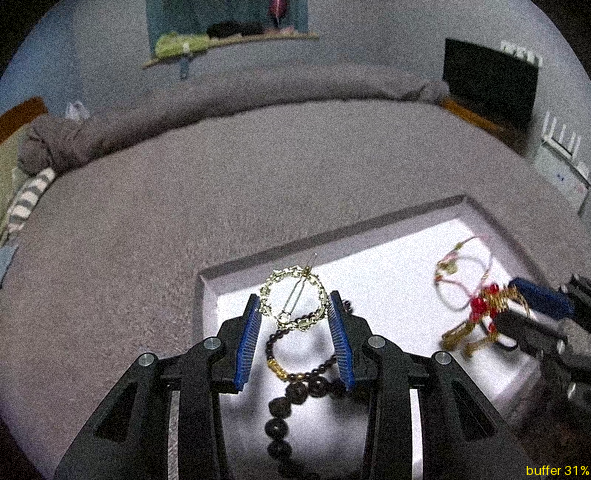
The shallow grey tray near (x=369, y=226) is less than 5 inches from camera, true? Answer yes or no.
no
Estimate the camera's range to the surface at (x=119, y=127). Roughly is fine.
roughly 18 inches
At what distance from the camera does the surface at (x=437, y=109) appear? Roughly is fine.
roughly 24 inches
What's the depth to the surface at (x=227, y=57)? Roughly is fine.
roughly 56 inches
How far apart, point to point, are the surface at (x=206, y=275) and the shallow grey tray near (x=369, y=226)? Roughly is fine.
roughly 6 inches
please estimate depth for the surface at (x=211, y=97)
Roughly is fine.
roughly 20 inches
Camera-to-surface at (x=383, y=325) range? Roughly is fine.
roughly 6 inches
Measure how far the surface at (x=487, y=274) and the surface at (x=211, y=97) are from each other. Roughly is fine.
roughly 28 inches
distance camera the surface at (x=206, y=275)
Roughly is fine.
roughly 7 inches
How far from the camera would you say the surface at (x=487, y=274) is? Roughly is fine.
roughly 7 inches
